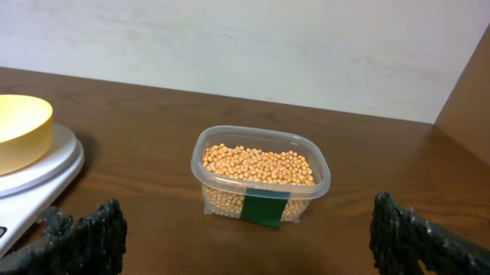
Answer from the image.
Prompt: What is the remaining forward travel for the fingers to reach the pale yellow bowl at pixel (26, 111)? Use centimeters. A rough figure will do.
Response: Looks like 22 cm.

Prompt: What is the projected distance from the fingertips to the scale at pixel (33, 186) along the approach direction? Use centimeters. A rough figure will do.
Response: The scale at pixel (33, 186): 14 cm.

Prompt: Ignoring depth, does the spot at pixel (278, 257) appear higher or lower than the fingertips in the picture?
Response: In the picture, the spot at pixel (278, 257) appears lower than the fingertips.

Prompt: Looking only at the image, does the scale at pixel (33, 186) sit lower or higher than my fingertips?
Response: In the image, the scale at pixel (33, 186) appears higher than the fingertips.

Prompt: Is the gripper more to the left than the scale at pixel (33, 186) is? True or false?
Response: false

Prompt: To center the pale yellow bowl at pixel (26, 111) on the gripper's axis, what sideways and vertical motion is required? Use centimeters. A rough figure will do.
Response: Shift 27 cm to the left and 3 cm down.

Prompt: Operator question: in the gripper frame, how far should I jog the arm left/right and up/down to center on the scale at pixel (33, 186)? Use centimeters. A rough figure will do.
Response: The alignment correction needed for the scale at pixel (33, 186) in the gripper frame is 23 cm to the left and 9 cm down.

